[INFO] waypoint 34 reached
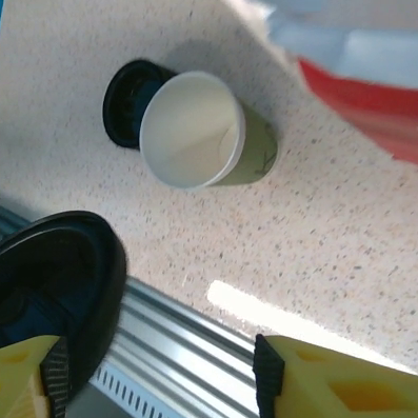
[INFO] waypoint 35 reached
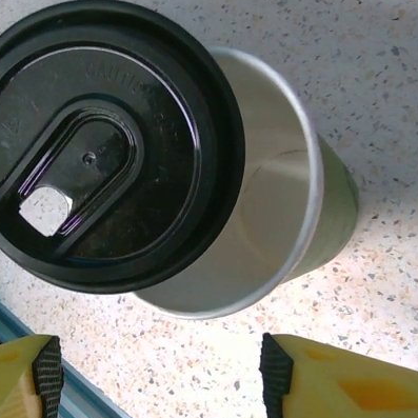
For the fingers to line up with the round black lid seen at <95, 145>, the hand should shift 18 mm left.
